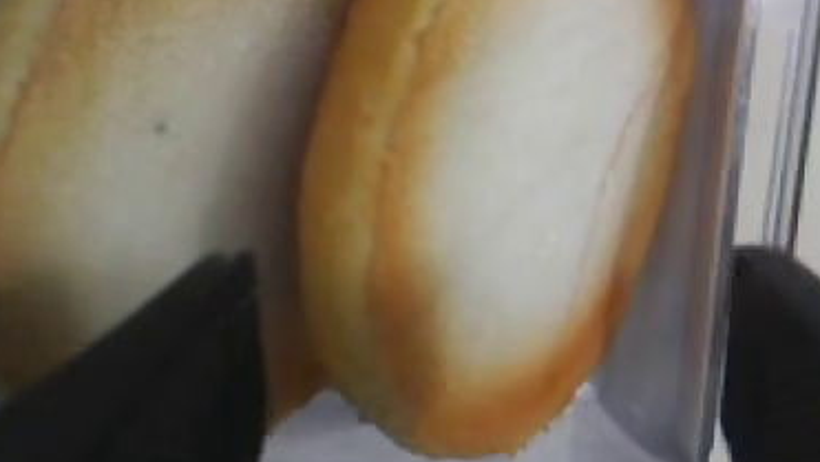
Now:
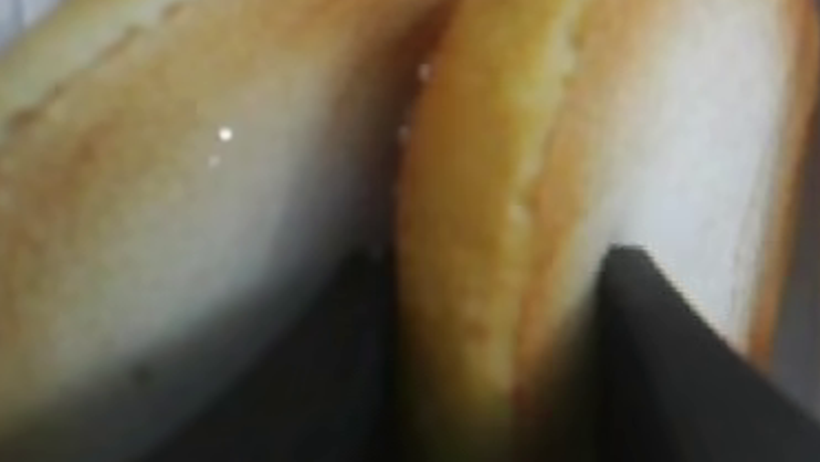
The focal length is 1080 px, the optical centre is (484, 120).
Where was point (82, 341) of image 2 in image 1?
[130, 81]
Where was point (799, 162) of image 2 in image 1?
[670, 135]
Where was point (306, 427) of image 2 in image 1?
on the gripper
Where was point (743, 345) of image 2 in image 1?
[606, 266]
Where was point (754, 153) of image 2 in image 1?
[633, 104]
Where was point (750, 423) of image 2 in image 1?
on the gripper
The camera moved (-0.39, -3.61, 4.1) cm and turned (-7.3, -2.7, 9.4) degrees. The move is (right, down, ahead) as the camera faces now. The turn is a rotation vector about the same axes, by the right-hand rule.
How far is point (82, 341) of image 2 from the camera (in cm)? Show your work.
In image 1: (130, 81)
Lens distortion: small
Without the rotation = (130, 81) rotated by (7.3, 2.7, -9.4) degrees = (170, -2)
Disparity in y = -2 - 341 = -343 px
Pixels from centre = -2 - 120 = -122 px
Depth = (focal length * move down - pixels from centre * move ahead) / disparity = (1080 * (-3.61) - (-122) * 4.1) / (-343) = (-3898.8 - (-500.2)) / (-343) = -3398.6 / (-343) = 9.9 cm
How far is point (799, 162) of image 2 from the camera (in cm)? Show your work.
In image 1: (670, 135)
Lens distortion: small
Without the rotation = (670, 135) rotated by (7.3, 2.7, -9.4) degrees = (713, -39)
Disparity in y = -39 - 162 = -201 px
Pixels from centre = -39 - 120 = -159 px
Depth = (focal length * move down - pixels from centre * move ahead) / disparity = (1080 * (-3.61) - (-159) * 4.1) / (-201) = (-3898.8 - (-651.9)) / (-201) = -3246.9 / (-201) = 16.2 cm
